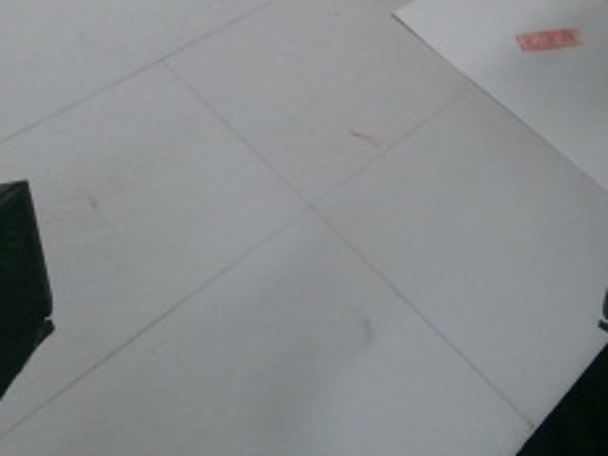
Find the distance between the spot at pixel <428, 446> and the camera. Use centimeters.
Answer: around 17.6 centimeters
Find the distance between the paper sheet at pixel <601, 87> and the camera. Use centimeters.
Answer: around 27.0 centimeters
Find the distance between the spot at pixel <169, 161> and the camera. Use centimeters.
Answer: around 21.5 centimeters
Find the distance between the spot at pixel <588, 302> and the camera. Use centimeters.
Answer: around 21.1 centimeters
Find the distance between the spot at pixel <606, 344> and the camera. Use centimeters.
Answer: around 22.0 centimeters
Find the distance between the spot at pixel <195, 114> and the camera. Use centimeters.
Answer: around 22.8 centimeters
